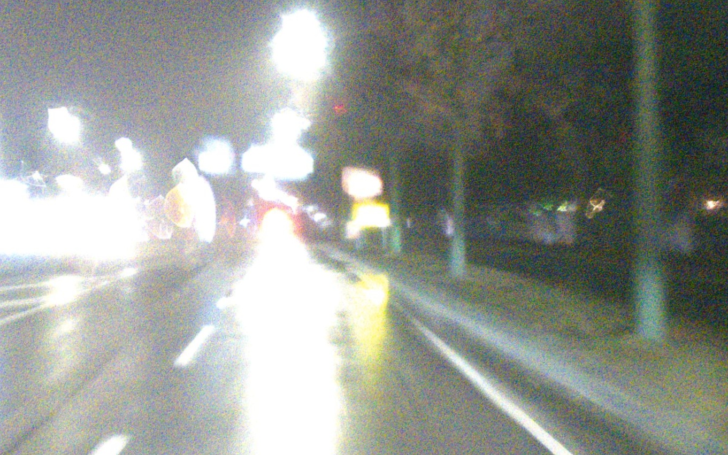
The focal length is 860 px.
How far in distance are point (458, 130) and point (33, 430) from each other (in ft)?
48.0

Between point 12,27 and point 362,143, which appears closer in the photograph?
point 12,27

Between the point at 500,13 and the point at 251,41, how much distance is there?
5515cm

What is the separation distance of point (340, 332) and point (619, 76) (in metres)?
13.9

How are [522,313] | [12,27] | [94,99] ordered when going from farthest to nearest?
[94,99]
[12,27]
[522,313]

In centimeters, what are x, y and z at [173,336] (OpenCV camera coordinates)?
(-241, 131, 1086)

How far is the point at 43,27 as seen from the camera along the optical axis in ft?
70.8

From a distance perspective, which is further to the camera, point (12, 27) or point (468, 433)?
point (12, 27)

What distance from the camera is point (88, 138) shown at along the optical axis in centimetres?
3266

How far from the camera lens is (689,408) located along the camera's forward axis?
21.3 ft

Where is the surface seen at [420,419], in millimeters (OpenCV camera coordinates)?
(435, 1423, 6757)

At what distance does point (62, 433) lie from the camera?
6083 millimetres

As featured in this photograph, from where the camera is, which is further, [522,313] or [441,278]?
[441,278]

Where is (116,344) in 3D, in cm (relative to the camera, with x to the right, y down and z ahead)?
(-294, 133, 1015)

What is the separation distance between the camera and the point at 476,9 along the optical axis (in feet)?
54.4

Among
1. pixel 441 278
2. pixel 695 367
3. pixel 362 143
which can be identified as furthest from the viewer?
pixel 362 143

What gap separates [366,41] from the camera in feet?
99.3

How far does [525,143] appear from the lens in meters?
40.3

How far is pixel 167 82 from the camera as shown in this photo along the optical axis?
234 feet

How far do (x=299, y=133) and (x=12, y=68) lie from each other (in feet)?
171

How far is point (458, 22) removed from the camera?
16716mm

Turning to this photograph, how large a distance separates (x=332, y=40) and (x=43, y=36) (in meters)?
9.39

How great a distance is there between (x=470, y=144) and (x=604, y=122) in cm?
1333
